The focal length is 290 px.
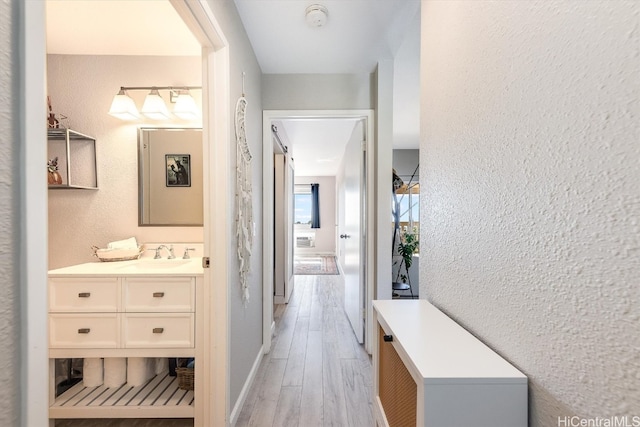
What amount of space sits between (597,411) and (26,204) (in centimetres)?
105

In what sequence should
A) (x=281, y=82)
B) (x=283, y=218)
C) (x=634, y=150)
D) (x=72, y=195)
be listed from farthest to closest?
(x=283, y=218), (x=281, y=82), (x=72, y=195), (x=634, y=150)

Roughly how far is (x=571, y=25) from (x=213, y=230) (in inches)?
56.4

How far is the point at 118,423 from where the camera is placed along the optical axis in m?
1.69

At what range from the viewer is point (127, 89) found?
2.10m

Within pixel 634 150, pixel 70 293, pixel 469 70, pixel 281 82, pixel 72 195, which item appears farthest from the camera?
pixel 281 82

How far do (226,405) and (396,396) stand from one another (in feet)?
3.46

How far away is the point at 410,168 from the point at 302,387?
482cm

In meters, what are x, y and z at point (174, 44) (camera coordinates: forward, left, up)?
(2.00, 1.01, 1.17)

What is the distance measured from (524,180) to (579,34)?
279 millimetres

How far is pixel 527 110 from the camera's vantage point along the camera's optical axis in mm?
636

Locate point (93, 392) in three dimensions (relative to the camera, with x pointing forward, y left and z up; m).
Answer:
(1.73, 1.36, -1.08)

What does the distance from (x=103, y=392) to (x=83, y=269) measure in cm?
75

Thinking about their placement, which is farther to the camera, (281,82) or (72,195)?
(281,82)

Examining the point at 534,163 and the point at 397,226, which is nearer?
the point at 534,163

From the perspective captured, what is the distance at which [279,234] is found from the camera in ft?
13.2

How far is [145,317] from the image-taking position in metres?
1.61

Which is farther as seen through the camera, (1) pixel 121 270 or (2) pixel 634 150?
(1) pixel 121 270

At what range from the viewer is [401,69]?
2.64 metres

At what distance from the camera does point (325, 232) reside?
866cm

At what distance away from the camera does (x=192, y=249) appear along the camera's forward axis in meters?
2.13

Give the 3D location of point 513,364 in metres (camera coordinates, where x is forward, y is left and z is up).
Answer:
(0.68, -0.46, -0.36)

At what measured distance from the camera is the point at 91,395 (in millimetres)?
1698
